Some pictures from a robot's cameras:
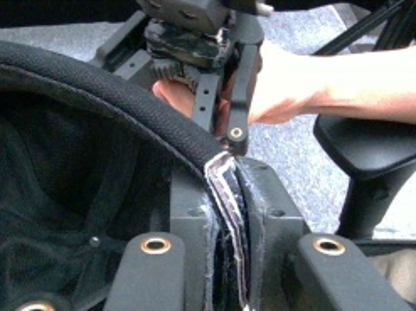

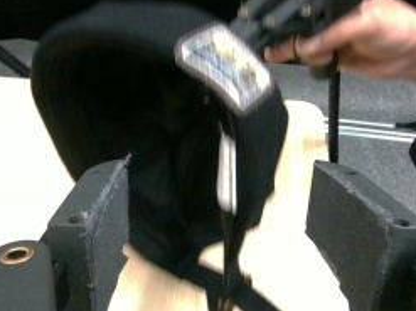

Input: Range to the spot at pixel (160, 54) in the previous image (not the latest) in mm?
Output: about 208 mm
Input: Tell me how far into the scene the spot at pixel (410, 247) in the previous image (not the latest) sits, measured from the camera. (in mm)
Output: about 464 mm
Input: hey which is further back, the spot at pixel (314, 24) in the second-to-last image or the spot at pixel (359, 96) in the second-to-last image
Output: the spot at pixel (314, 24) in the second-to-last image
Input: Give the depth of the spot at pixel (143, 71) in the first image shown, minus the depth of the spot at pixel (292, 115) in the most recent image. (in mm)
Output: -253 mm
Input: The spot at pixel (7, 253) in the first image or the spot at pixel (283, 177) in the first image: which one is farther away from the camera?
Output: the spot at pixel (283, 177) in the first image
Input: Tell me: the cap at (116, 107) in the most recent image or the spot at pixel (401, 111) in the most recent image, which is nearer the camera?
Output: the cap at (116, 107) in the most recent image
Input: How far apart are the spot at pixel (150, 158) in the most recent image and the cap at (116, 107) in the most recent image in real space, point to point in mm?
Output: about 44 mm
